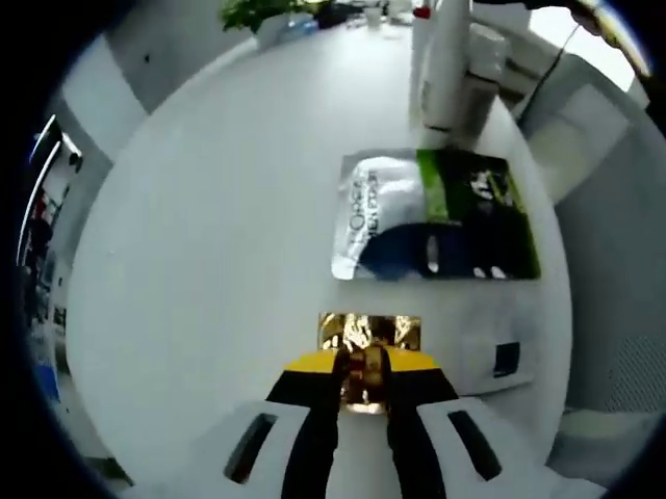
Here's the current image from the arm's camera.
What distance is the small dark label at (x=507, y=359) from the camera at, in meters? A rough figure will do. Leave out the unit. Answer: 0.11
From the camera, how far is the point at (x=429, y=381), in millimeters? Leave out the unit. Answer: 73
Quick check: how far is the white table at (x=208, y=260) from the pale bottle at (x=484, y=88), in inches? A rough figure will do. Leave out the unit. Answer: 10
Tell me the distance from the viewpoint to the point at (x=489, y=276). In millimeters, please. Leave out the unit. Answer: 131
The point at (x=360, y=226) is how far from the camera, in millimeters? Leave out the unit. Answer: 154
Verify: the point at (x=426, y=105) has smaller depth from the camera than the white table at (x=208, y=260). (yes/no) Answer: Yes.
